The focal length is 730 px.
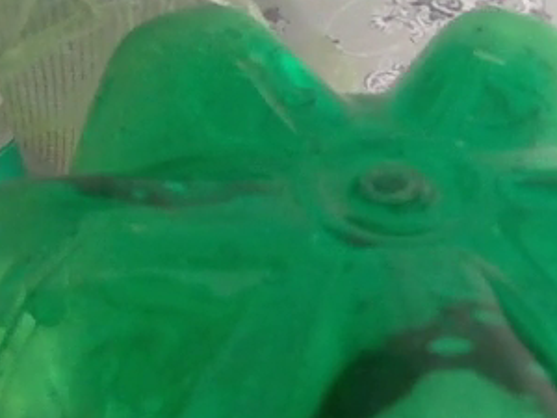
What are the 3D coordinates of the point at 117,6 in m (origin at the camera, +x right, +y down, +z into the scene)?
(-0.048, -0.061, 0.222)

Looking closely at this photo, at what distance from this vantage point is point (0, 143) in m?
0.232

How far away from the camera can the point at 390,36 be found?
37.9 centimetres

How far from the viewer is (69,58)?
0.820 ft

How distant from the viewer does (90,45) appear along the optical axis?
0.242 metres

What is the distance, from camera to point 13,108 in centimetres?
28.4

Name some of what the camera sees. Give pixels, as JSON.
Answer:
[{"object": "green lobed-base plastic bottle", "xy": [392, 346]}]

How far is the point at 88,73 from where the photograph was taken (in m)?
0.256

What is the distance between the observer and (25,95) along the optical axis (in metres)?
0.274

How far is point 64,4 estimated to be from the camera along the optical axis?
0.721 feet

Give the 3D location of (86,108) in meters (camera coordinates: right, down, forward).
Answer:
(-0.071, -0.037, 0.276)
